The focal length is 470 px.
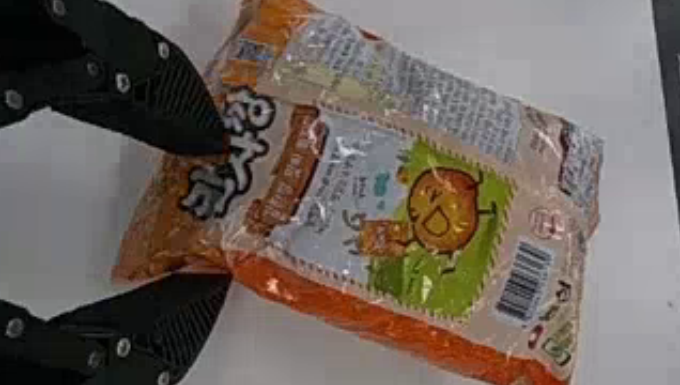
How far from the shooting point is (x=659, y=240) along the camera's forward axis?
1.303 feet

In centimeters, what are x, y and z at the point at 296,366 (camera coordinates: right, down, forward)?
(-2.2, 8.8, 23.2)

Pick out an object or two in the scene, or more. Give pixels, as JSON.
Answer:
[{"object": "bag", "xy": [418, 204]}]

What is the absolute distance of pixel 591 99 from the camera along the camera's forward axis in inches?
16.16

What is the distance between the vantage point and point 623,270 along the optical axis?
360mm

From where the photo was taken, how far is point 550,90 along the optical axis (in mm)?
385

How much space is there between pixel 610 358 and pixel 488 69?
9.32 inches

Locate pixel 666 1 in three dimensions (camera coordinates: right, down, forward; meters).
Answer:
(1.744, -1.027, 2.382)

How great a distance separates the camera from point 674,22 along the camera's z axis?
236.1 cm

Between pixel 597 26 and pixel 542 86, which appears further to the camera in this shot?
pixel 597 26

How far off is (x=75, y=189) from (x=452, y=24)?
0.27m

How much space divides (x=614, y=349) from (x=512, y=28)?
0.27 metres

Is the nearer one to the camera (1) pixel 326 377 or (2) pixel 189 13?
(1) pixel 326 377

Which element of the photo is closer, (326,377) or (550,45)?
(326,377)

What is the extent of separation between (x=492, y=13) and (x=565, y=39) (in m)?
0.09

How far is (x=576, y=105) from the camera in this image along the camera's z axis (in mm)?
397

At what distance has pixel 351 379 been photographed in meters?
0.24

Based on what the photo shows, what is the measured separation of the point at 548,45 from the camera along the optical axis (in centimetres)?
40.4
